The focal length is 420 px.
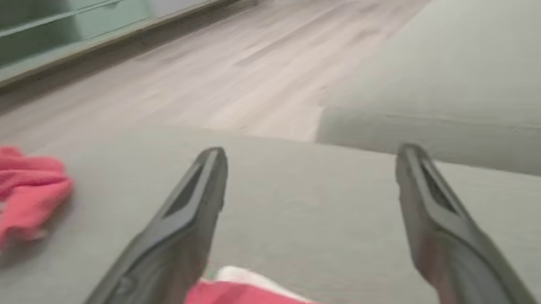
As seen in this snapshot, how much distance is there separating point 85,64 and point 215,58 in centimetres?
86.0

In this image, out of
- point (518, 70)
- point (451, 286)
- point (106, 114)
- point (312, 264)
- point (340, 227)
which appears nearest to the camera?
point (451, 286)

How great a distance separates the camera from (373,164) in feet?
1.169

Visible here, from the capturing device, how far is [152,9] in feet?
8.029

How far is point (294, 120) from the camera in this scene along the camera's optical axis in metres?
1.325

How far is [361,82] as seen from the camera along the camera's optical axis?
590 mm

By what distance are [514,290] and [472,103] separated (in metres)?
0.462

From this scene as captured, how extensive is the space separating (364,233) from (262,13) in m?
2.807

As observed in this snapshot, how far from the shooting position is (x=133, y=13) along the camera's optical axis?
2.367m

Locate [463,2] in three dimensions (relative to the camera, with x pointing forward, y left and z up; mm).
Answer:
(806, -390, 302)

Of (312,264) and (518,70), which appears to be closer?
(312,264)

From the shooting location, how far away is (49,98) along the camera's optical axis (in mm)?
2028

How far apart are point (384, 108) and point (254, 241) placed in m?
0.308

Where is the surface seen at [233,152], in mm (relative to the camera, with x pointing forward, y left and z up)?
(430, 37, 0)

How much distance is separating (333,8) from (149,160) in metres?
2.395

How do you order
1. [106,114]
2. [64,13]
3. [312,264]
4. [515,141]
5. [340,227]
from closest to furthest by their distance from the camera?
[312,264], [340,227], [515,141], [106,114], [64,13]

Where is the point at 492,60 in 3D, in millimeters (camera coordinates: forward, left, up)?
(525, -292, 121)

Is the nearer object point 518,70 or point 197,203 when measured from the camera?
point 197,203

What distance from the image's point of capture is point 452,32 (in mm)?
644

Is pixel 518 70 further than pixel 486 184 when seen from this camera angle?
Yes

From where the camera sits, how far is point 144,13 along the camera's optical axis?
2419mm

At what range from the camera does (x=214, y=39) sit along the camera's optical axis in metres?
2.455

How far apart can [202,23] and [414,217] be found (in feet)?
9.903
